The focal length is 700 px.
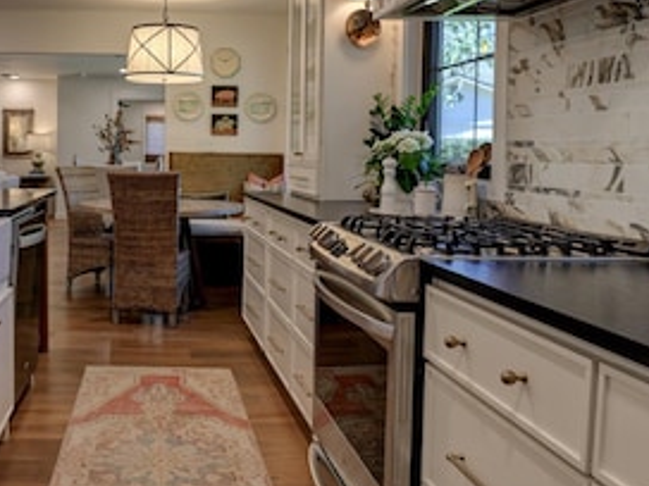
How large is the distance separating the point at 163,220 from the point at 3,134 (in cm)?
884

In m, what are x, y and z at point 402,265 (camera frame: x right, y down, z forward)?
(0.16, 0.05, 1.75)

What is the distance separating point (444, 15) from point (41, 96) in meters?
10.7

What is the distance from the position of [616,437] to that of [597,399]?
0.06m

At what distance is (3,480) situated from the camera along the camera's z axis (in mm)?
2330

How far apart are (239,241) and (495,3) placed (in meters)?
3.17

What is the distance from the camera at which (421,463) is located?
5.96ft

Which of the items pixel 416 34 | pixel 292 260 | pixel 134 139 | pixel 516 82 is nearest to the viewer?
pixel 516 82

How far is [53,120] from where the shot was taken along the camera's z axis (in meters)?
11.8

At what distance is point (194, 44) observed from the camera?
515 centimetres

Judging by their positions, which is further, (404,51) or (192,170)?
(192,170)

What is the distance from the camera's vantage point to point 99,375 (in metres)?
3.45

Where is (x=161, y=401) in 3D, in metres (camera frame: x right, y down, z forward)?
(-0.75, 0.72, 3.18)

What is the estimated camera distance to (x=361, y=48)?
3821mm

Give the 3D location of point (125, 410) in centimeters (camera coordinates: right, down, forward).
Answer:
(-88, 74, 303)

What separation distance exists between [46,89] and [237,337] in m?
9.13

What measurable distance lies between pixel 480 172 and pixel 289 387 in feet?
3.95

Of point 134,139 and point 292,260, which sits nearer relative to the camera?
point 292,260

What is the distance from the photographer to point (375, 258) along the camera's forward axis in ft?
6.10

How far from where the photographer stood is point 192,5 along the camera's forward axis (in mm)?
6274

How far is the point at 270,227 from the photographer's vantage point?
3.65m

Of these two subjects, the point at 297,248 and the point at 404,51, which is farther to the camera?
the point at 404,51

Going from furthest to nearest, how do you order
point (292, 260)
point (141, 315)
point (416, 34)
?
point (141, 315) > point (416, 34) > point (292, 260)
